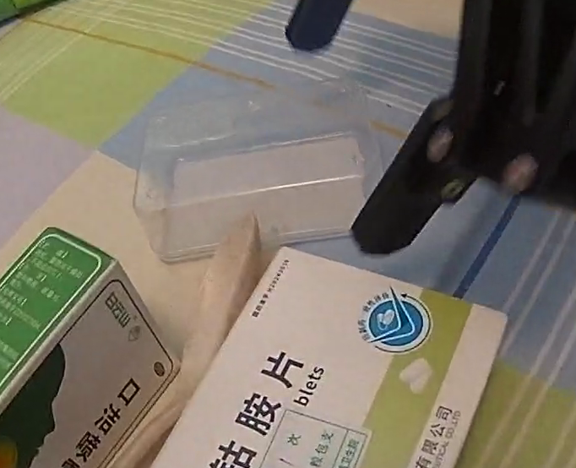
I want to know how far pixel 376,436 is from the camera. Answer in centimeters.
Close to 14.8 cm.

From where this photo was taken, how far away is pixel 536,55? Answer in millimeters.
About 118 mm from the camera.

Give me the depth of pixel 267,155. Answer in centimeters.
Approximately 25.6 cm.

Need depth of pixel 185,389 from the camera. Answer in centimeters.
Estimated at 18.8 cm.

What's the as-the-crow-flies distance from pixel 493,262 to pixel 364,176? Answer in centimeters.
Looks like 6.0 cm.

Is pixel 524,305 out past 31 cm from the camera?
No

